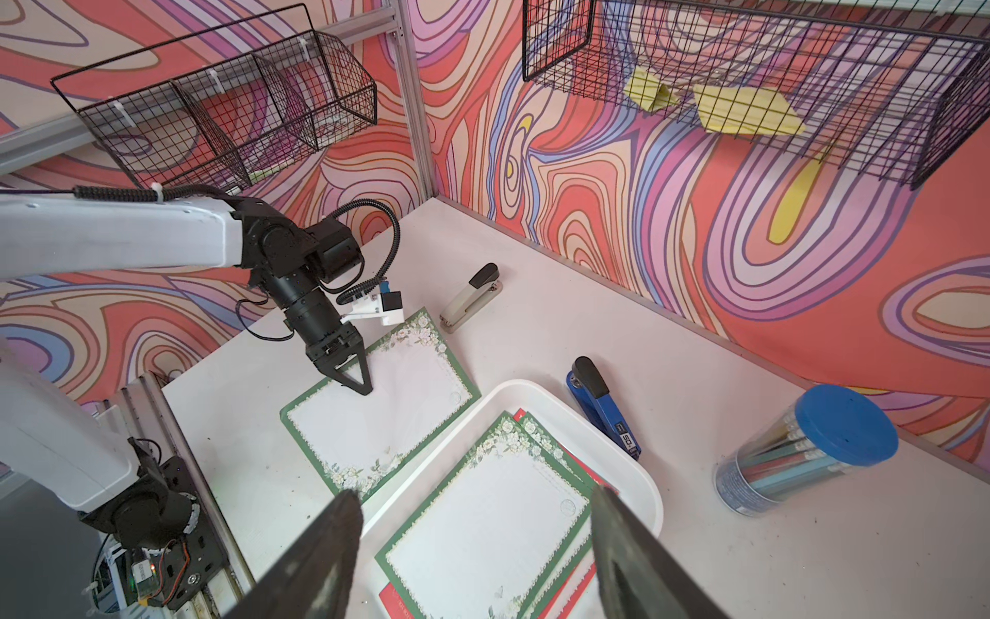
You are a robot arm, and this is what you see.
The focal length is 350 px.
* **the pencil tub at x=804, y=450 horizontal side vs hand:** right
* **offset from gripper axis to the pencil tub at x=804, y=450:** 30.9 cm to the right; 17.1 cm down
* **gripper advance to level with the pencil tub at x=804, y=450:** 17.9 cm
